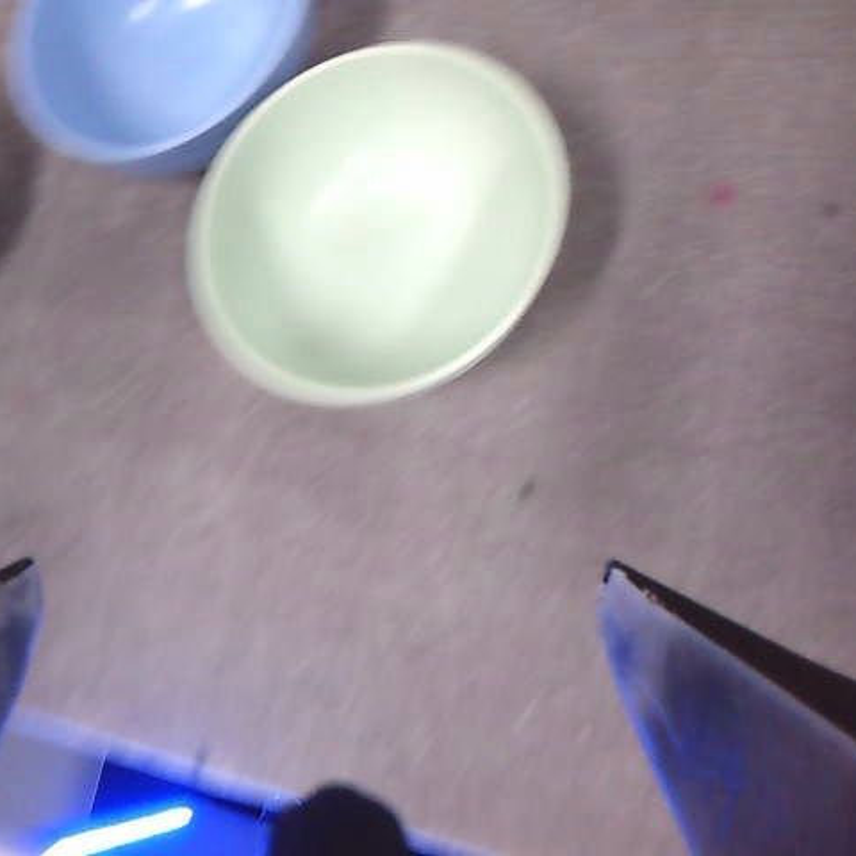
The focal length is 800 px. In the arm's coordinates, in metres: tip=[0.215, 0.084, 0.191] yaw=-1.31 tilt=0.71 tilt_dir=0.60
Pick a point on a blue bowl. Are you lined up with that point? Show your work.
Blue bowl: at (159, 74)
Going straight down, the gripper lands at: (451, 631)
Gap right in the picture ~ -0.133 m
Gap up in the picture ~ 0.264 m
Picture right, in the arm's axes = (cos(yaw), sin(yaw)) = (cos(-1.31), sin(-1.31)) = (0.258, -0.966)
Picture up, in the arm's axes = (-sin(yaw), cos(yaw)) = (0.966, 0.258)
Move = gap right * picture right + gap up * picture up = -0.133 * (0.258, -0.966) + 0.264 * (0.966, 0.258) = (0.221, 0.197) m
Target = tip + move = (0.215, 0.084) + (0.221, 0.197) = (0.436, 0.281) m
Length of the move = sqrt(0.221**2 + 0.197**2) = 0.296 m
Lined up (within 0.02 m)? 0.296 >= 0.02, so no
